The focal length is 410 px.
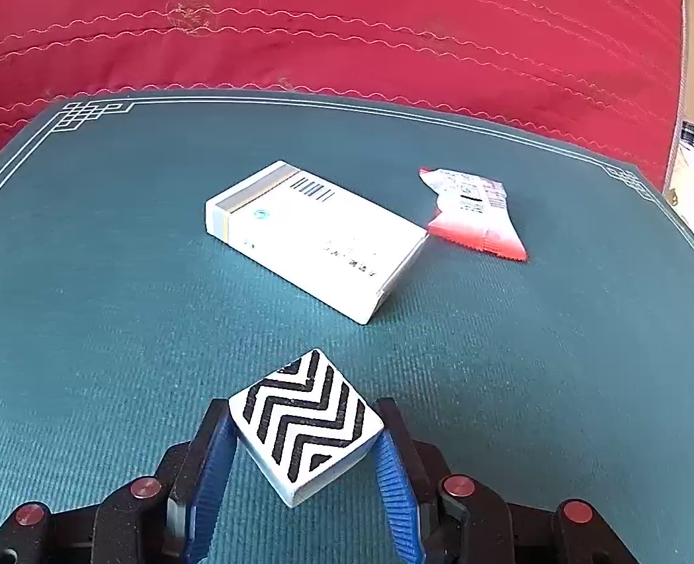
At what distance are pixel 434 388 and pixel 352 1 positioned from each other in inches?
19.01

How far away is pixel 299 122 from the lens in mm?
340

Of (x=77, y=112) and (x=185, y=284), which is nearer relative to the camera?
(x=185, y=284)

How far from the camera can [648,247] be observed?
323 mm

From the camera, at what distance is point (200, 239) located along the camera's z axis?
21.0 cm

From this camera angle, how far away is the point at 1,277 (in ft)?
0.537

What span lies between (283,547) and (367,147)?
293 millimetres

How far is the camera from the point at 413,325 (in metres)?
0.194

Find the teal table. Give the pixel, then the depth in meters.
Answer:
(38, 301), 0.159 meters

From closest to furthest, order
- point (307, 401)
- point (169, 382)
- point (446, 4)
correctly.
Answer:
1. point (307, 401)
2. point (169, 382)
3. point (446, 4)

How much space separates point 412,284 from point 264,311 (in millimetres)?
80

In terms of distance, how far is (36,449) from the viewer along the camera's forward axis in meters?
0.112

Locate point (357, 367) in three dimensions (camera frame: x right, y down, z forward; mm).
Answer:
(5, 36, 171)

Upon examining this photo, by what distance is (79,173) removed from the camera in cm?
24.1

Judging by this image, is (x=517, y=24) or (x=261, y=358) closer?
(x=261, y=358)

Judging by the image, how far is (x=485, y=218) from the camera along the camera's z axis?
23.5 cm

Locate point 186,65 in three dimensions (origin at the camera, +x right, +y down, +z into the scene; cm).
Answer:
(-19.2, -27.6, 43.2)

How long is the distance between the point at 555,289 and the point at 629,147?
625mm
